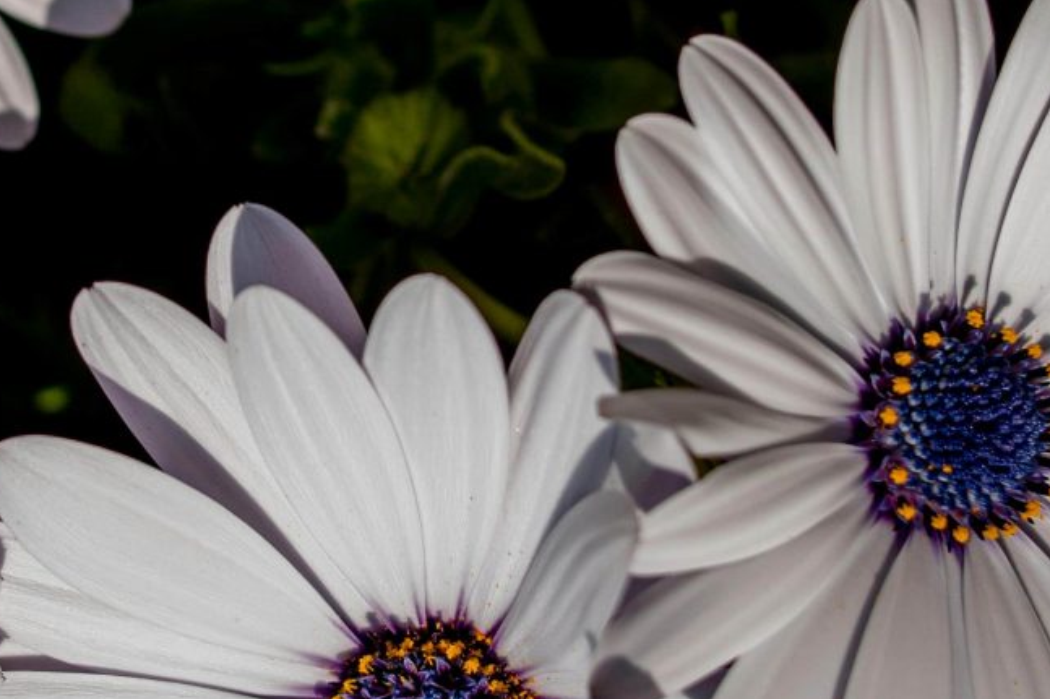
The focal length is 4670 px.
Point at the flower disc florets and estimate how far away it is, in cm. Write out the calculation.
Pixel: (961, 424)
Opposite edges: (932, 300), (995, 537)
Span in the image = sqrt((995 - 932)^2 + (537 - 300)^2) = 245 px
True span: about 1.4 cm
Depth = focal length * true span / span in the image = 4670 * 1.4 / 245 = 26.7 cm
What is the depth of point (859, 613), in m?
0.257
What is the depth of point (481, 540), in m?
0.259
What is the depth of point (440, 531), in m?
0.260
